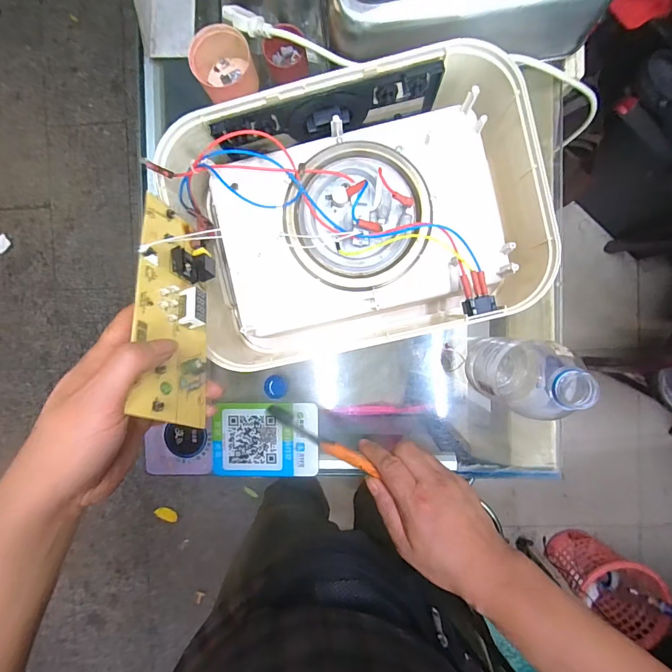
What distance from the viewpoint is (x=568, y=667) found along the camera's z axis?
0.296 meters

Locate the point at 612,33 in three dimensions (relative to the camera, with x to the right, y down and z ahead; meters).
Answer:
(0.692, -0.759, 0.953)

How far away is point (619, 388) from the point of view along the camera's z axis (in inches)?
57.62

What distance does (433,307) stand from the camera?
1.431 ft

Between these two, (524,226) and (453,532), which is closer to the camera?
(453,532)

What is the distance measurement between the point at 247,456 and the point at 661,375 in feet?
3.147

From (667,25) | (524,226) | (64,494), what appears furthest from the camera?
(667,25)

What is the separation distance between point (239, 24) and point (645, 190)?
1269 mm

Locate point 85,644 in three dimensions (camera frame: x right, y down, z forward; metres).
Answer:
(-1.057, 1.302, 1.605)

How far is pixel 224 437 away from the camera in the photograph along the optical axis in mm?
461

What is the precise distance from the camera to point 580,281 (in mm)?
1490

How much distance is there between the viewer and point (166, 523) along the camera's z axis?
5.033 feet

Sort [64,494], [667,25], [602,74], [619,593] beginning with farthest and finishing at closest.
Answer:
[619,593]
[602,74]
[667,25]
[64,494]

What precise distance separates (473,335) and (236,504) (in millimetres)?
1341

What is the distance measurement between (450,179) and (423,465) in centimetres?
27.9

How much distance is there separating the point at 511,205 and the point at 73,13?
6.578 ft

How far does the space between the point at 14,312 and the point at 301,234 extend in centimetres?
169.0

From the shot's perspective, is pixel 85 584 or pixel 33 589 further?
pixel 85 584

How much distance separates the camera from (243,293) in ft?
1.260

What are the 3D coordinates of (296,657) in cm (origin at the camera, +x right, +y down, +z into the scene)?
(-3.2, 25.7, 30.4)

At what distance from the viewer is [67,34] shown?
1503mm

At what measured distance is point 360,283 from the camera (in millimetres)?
361

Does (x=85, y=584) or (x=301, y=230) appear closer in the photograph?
(x=301, y=230)
